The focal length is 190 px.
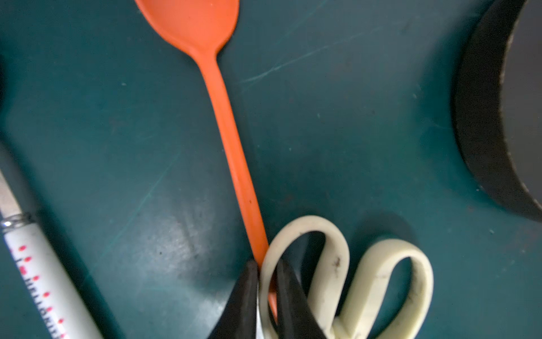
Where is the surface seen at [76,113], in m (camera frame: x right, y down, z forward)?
(-0.085, -0.021, 0.085)

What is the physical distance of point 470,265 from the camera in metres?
0.100

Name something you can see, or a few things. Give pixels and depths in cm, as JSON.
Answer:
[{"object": "orange spoon", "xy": [222, 117], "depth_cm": 8.3}, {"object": "cream-handled kitchen shears", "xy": [368, 284], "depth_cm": 8.6}]

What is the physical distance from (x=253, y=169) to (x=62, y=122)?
87 millimetres

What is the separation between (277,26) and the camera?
0.085 metres

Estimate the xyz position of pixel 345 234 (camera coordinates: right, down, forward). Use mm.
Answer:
(39, 33, 95)

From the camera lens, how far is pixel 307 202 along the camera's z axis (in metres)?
0.093

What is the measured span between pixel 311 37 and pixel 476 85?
70 millimetres

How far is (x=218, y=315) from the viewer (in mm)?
96

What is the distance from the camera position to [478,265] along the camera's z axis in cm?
10.0

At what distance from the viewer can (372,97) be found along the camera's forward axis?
9.0cm

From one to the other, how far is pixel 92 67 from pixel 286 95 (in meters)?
0.086

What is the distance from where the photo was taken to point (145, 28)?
83 millimetres

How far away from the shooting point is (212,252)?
9.3 centimetres

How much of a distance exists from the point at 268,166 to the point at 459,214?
0.101 metres
